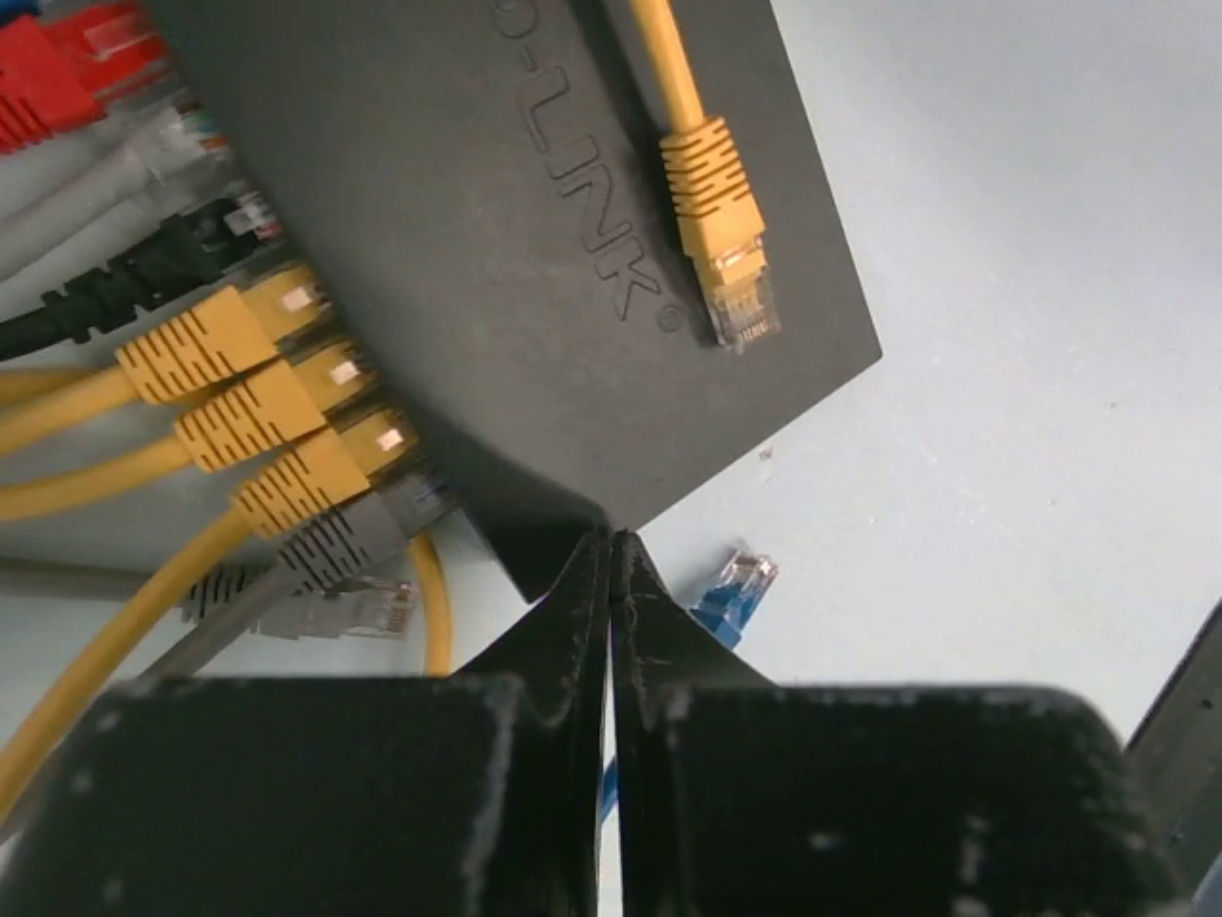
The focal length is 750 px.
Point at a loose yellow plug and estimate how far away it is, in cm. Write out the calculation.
Position in the image: (716, 213)
Endpoints: (686, 250), (763, 222)
Span in the image = sqrt((763 - 686)^2 + (250 - 222)^2) = 82 px
True span: about 1.5 cm
Depth = focal length * true span / span in the image = 750 * 1.5 / 82 = 13.7 cm
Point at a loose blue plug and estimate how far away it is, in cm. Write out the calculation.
Position in the image: (736, 583)
Endpoints: (716, 578), (755, 608)
Span in the image = sqrt((755 - 716)^2 + (608 - 578)^2) = 49 px
True span: about 1.4 cm
Depth = focal length * true span / span in the image = 750 * 1.4 / 49 = 21.4 cm
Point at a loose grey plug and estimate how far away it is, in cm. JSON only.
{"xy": [331, 618], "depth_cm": 15.6}
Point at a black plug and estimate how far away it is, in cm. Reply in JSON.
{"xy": [193, 258], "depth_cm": 11.9}
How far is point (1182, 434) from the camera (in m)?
0.28
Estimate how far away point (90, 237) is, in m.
0.13
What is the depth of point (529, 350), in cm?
13.6
